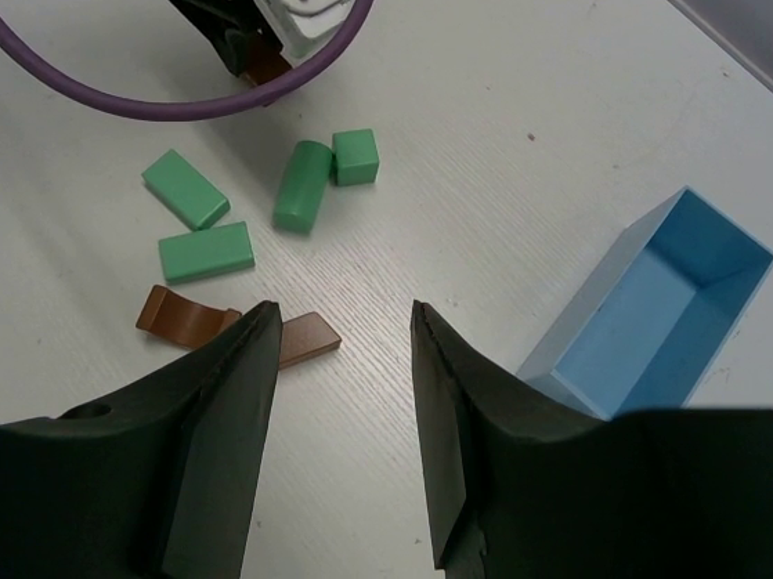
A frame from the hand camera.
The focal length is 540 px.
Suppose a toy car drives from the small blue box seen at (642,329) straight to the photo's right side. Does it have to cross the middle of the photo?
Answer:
no
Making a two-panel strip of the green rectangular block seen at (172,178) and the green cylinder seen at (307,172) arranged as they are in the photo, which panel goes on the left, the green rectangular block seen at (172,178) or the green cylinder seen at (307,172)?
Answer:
the green rectangular block
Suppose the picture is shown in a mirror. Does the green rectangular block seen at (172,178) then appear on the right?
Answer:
yes
